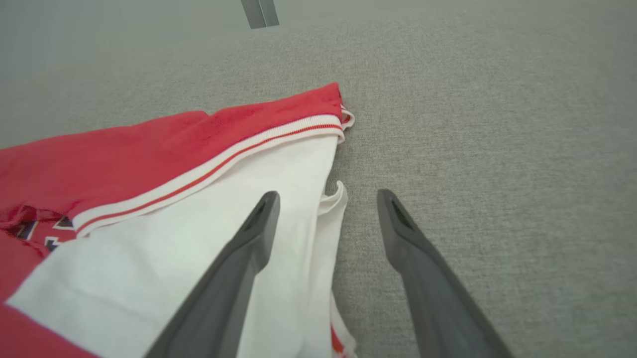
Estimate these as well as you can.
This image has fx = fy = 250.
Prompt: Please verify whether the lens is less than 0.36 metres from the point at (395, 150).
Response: yes

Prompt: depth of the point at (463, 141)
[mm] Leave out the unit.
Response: 149

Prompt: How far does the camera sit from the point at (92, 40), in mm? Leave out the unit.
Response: 648

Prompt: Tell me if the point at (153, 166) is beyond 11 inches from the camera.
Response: no

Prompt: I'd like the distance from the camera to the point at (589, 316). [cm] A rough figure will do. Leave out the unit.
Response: 9

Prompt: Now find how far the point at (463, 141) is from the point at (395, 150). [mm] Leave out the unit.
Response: 40

